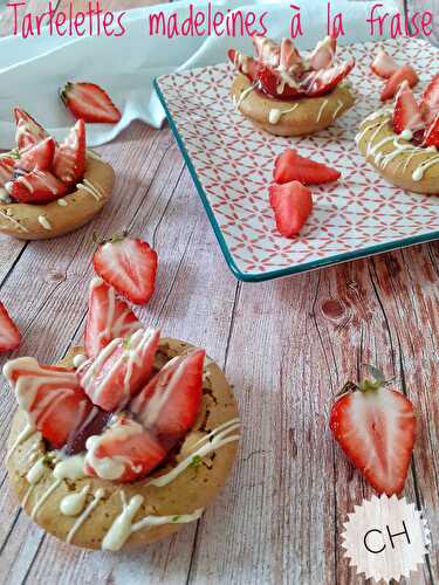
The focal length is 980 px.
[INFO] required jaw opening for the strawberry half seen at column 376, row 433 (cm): 3.0
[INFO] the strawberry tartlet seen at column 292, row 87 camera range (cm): 51.9
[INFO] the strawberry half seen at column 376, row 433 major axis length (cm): 4.3
